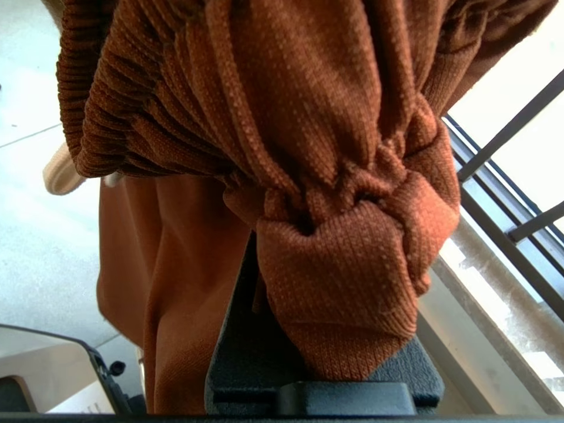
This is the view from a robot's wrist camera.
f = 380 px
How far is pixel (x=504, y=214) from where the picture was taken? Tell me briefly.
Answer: Along the camera's viewing axis, pixel (x=504, y=214) is 0.634 metres out.
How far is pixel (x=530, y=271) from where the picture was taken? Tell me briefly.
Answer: Along the camera's viewing axis, pixel (x=530, y=271) is 0.606 metres out.
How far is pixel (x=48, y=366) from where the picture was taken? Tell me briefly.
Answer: Along the camera's viewing axis, pixel (x=48, y=366) is 0.572 metres out.
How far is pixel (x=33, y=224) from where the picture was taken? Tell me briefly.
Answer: Along the camera's viewing axis, pixel (x=33, y=224) is 0.940 metres out.
